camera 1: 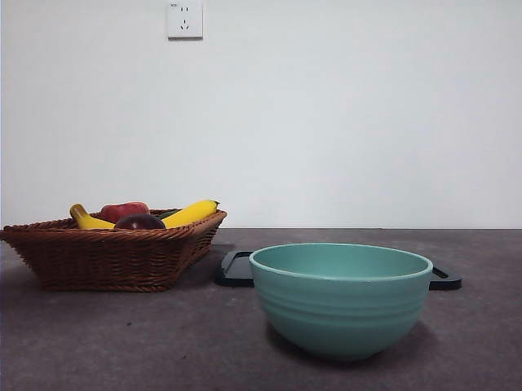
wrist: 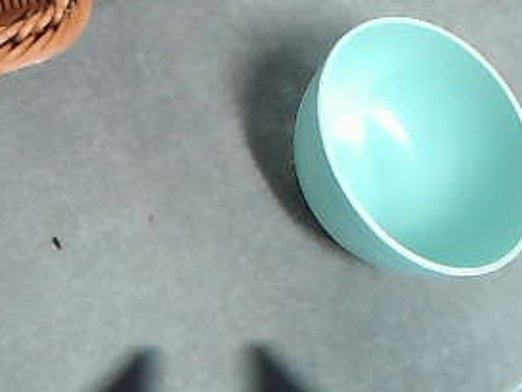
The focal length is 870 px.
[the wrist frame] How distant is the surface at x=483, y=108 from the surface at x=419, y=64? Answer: 3.7cm
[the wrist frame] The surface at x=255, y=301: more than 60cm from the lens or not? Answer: nope
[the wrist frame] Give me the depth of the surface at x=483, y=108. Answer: 42.8cm
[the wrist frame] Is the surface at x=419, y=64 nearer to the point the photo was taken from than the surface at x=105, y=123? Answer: nope
